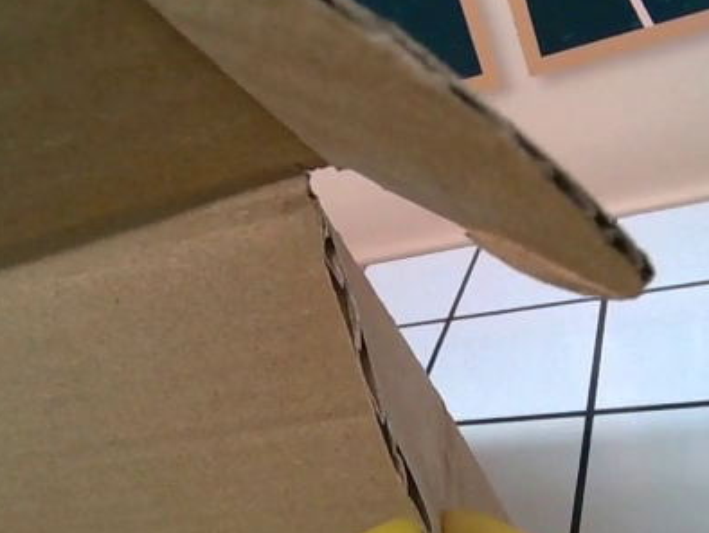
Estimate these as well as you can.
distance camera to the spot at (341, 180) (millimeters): 596
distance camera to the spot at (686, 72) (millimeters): 455
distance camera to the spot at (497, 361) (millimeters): 396
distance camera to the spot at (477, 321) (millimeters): 441
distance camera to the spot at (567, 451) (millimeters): 313
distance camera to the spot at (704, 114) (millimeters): 462
